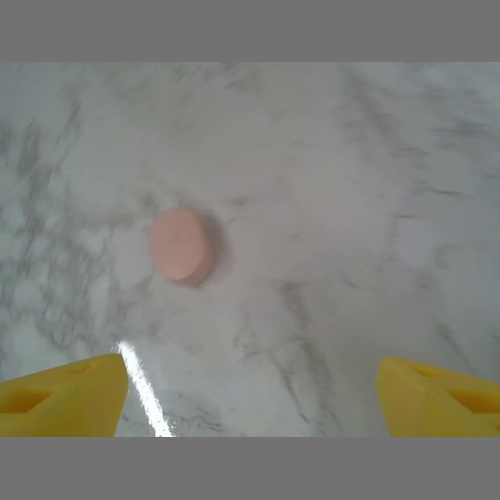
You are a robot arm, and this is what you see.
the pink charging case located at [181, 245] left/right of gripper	left
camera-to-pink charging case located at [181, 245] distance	22.0 centimetres
